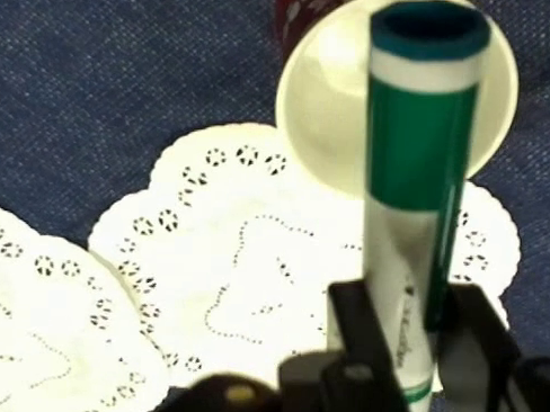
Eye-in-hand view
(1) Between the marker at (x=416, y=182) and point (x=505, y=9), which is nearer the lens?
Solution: The marker at (x=416, y=182)
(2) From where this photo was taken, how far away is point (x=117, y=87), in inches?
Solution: 16.4in
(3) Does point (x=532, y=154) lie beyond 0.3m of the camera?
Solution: Yep
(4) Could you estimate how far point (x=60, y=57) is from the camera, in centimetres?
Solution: 40.6cm
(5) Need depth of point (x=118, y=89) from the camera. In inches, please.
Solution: 16.4in
